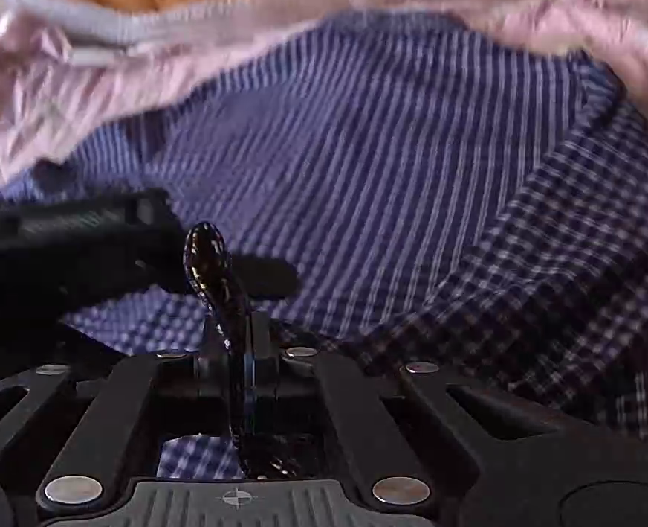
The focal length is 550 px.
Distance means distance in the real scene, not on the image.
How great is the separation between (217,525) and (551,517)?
3.8 cm

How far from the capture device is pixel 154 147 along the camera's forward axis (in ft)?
1.781

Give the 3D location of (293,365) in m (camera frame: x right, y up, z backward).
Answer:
(-0.005, -0.019, -0.103)

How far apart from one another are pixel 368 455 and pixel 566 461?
2.7cm

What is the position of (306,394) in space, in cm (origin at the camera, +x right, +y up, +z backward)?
(-0.3, -2.3, -9.5)

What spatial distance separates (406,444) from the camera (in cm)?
7.3

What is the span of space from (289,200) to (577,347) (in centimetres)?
23.8

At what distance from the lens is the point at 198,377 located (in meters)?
0.098

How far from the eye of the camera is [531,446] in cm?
7.0

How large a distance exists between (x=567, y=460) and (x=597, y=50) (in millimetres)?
484

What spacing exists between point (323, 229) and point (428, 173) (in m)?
0.089

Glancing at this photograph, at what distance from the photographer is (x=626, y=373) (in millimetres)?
249

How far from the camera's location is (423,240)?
1.162 ft

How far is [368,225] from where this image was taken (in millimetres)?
378

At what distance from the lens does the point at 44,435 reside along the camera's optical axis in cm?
7.1

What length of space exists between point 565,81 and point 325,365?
0.426 meters

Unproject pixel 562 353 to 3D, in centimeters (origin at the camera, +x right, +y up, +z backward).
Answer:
(12.6, -4.8, -27.0)

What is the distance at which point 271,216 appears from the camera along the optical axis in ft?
1.341
